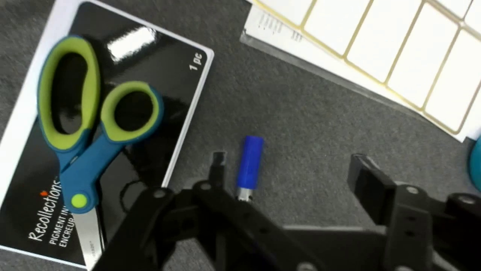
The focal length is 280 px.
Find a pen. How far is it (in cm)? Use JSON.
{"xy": [251, 162], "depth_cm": 23.7}
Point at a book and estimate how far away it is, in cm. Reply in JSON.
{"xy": [154, 167], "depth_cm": 21.6}
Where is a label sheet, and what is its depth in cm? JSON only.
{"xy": [360, 48], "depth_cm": 26.6}
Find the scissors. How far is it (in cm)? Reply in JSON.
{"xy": [80, 188], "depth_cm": 19.4}
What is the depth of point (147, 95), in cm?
20.7
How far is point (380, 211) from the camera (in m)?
0.133
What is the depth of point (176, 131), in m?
0.219
